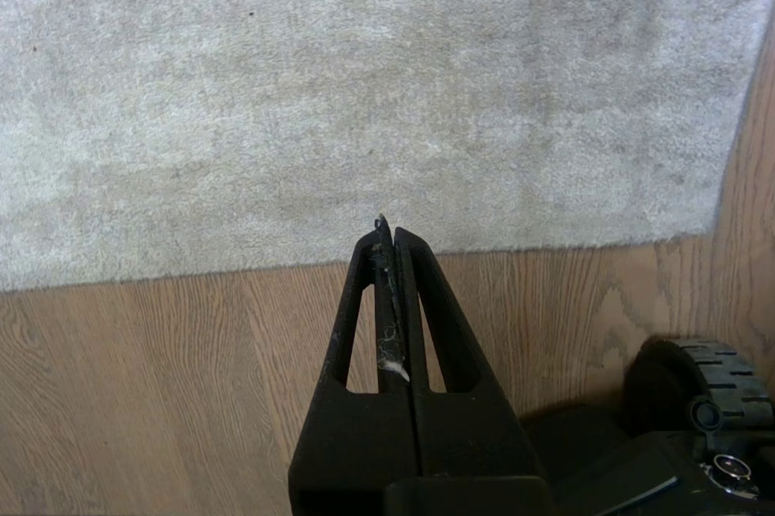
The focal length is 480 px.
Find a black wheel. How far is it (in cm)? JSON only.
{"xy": [684, 369], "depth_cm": 46.6}
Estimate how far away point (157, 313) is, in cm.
54.7
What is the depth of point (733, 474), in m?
0.343
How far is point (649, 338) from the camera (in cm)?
54.2
